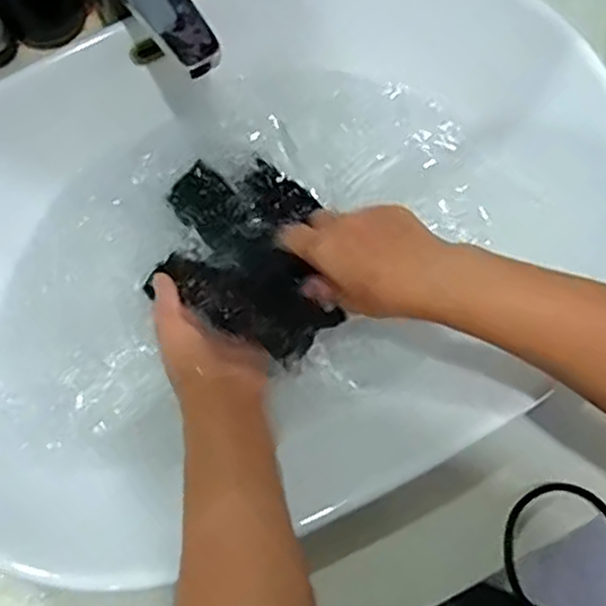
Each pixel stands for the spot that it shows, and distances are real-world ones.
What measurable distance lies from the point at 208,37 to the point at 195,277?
0.619 feet

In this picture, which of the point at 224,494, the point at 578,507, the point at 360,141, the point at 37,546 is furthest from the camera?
the point at 360,141

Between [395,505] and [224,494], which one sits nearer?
[224,494]

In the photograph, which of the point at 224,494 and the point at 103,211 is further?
the point at 103,211

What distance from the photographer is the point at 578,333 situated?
410mm

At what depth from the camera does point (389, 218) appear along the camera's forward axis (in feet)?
1.64

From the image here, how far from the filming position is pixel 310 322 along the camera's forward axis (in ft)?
1.92

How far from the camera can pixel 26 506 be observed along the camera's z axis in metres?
0.51

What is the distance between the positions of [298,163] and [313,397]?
208mm

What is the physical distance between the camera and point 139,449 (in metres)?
0.56

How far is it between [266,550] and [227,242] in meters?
0.27

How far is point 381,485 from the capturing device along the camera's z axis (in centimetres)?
50.9

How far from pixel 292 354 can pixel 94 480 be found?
0.18 metres

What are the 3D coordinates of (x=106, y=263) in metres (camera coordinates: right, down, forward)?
(-0.168, -0.034, 0.607)

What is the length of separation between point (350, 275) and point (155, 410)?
8.41 inches

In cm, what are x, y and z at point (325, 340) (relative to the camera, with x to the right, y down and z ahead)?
(1.9, 3.2, 62.8)

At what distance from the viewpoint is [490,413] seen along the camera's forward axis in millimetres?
512

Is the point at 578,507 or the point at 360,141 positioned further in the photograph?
the point at 360,141

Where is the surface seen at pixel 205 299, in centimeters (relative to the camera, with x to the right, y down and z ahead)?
(-7.7, -0.3, 57.0)

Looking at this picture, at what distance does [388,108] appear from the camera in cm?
61.9

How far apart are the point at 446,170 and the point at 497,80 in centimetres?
8.4

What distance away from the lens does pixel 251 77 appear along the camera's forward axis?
1.970 feet

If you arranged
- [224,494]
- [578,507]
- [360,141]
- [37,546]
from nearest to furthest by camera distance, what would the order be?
[224,494] → [37,546] → [578,507] → [360,141]
